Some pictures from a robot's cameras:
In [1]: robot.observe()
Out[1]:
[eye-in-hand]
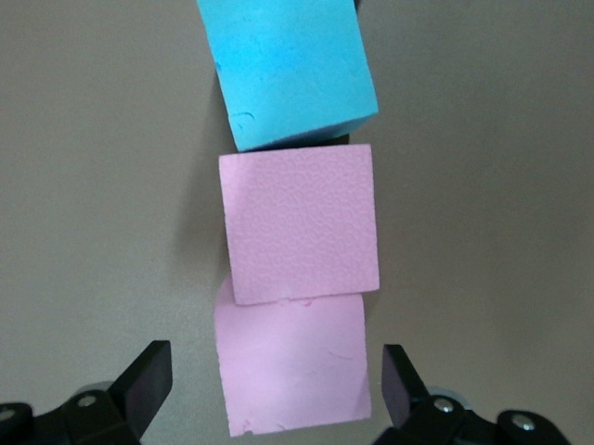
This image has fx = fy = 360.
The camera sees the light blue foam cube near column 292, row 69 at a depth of 13.9 centimeters.
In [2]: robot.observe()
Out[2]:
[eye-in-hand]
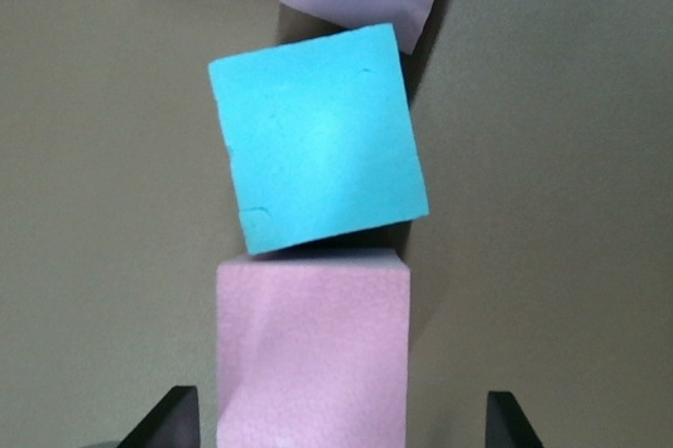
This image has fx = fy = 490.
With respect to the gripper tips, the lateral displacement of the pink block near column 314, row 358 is 0.8 centimeters left.
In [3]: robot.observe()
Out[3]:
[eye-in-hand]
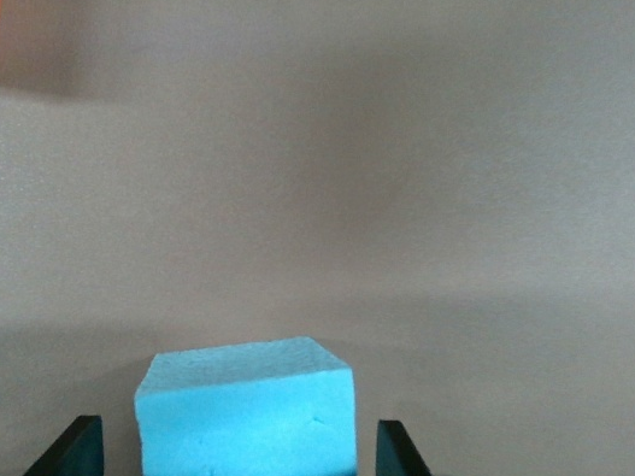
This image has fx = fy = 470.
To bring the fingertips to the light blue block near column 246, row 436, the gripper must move 0.4 centimeters right, 2.3 centimeters up and 4.4 centimeters back.
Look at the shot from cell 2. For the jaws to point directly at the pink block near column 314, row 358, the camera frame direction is up.
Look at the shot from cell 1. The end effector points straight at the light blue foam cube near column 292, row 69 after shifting 0.8 centimeters right and 12.5 centimeters up.
